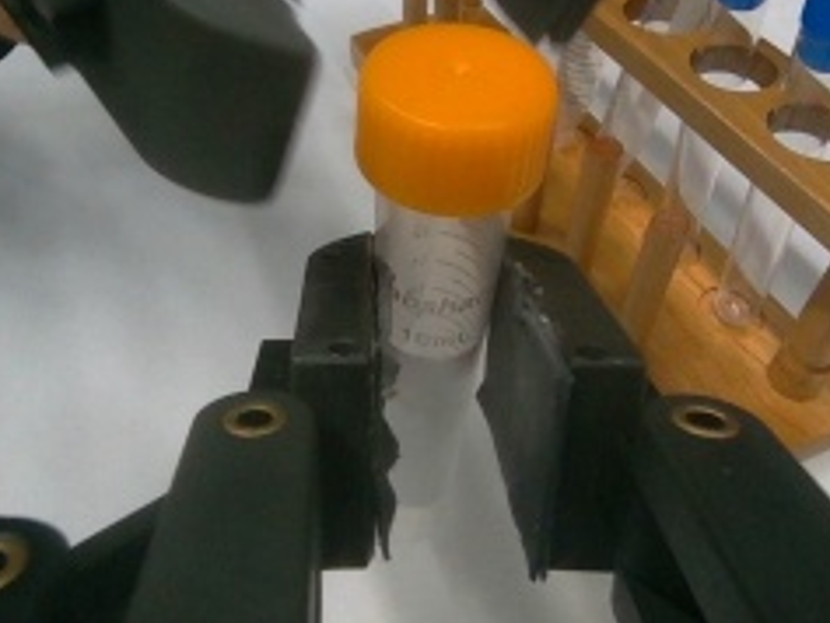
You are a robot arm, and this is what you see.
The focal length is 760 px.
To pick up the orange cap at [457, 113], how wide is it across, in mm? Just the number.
16
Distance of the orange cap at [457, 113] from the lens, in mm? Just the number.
61
